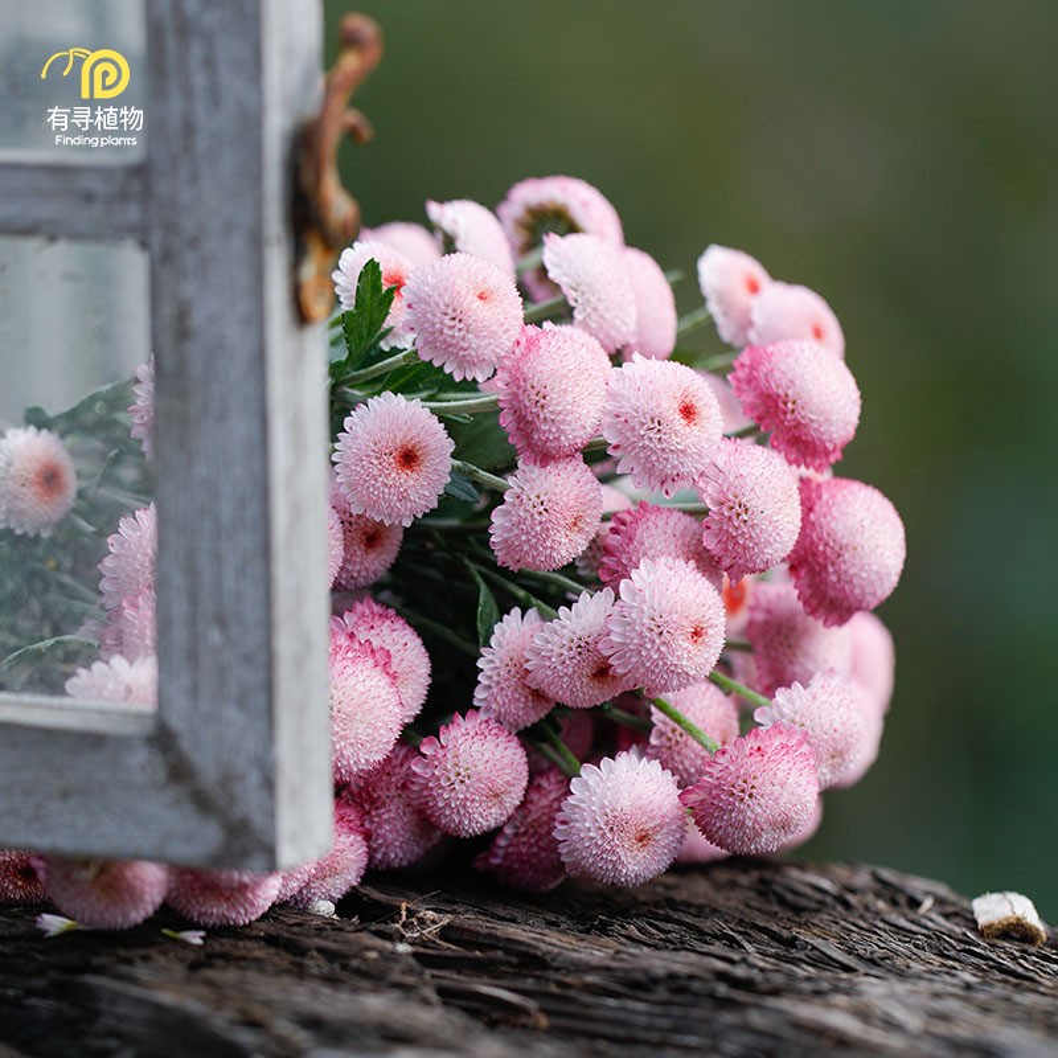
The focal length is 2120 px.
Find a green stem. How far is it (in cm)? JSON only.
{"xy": [464, 405], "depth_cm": 50.9}
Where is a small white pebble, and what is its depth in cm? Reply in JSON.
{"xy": [1009, 918], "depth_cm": 53.7}
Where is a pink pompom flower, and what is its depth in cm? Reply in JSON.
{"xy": [845, 549], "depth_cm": 52.4}
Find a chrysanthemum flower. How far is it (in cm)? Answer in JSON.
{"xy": [361, 705], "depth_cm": 48.2}
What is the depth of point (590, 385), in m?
0.496
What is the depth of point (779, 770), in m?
0.496
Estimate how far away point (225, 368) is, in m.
0.418
